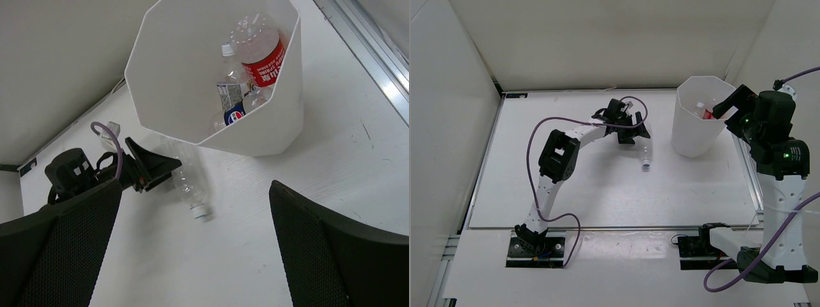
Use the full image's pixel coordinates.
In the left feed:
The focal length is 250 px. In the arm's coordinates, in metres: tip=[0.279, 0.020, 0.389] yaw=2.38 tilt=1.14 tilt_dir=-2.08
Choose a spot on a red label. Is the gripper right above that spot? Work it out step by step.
Red label: pixel (267, 68)
Going straight down, the gripper lands at: (295, 200)
Offset right in the picture ≈ 0.001 m
Offset up in the picture ≈ 0.177 m
Picture right, in the arm's axes = (cos(yaw), sin(yaw)) = (cos(2.38), sin(2.38)) = (-0.724, 0.690)
Picture up, in the arm's axes = (-sin(yaw), cos(yaw)) = (-0.690, -0.724)
Move = offset right * picture right + offset up * picture up = 0.001 * (-0.724, 0.690) + 0.177 * (-0.690, -0.724) = (-0.123, -0.127) m
Target = tip + move = (0.279, 0.020) + (-0.123, -0.127) = (0.156, -0.107) m
Distance to move = sqrt((-0.123)^2 + (-0.127)^2) = 0.177 m
Lined up (within 0.02 m)? 0.177 >= 0.02, so no
